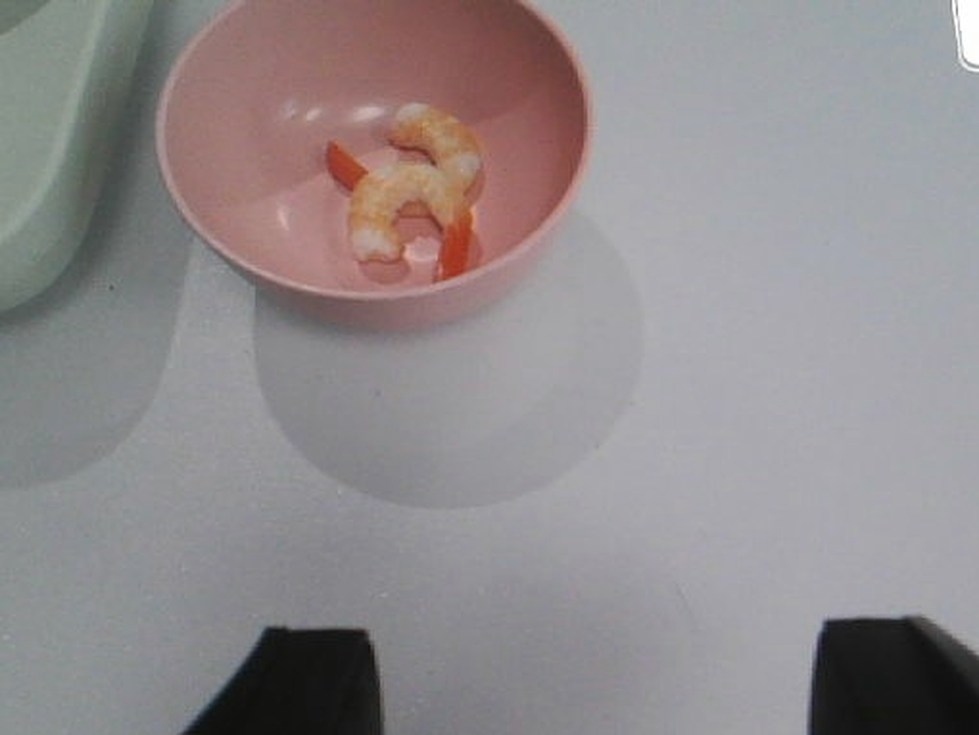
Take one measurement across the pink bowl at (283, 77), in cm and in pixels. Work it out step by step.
Real span ~ 12.7 cm
Edges: (160, 163), (584, 163)
Span in the image = 584 - 160 = 424 px
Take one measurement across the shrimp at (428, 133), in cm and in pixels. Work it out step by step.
Real span ~ 3.7 cm
Edges: (396, 111), (478, 168)
Span in the image = sqrt((478 - 396)**2 + (168 - 111)**2) = 100 px
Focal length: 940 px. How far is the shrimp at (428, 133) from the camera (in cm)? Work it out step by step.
Distance from the camera = focal length * real span / span in the image = 940 * 3.7 / 100 = 34.8 cm
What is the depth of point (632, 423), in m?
0.328
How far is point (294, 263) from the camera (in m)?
0.327
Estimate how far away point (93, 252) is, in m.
0.341
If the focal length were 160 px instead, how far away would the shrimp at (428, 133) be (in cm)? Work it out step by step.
Distance from the camera = focal length * real span / span in the image = 160 * 3.7 / 100 = 5.9 cm
